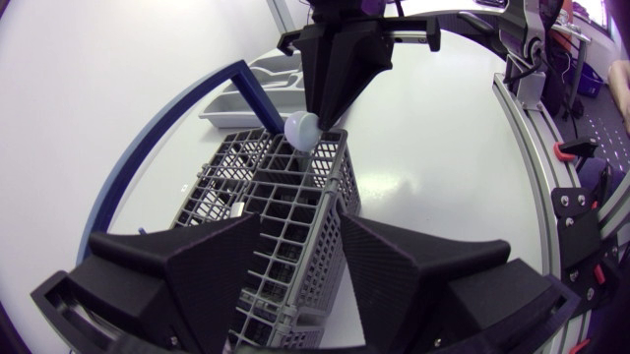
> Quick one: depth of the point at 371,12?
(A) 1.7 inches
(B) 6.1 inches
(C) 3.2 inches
B
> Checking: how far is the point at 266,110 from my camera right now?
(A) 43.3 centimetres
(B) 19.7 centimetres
B
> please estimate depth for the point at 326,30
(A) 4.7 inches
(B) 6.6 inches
B
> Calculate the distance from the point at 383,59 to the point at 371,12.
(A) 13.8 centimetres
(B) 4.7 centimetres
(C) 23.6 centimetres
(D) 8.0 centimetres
B
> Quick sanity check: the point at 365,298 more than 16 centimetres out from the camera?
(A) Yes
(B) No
B
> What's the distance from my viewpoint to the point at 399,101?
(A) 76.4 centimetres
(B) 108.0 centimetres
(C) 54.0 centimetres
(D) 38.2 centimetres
D
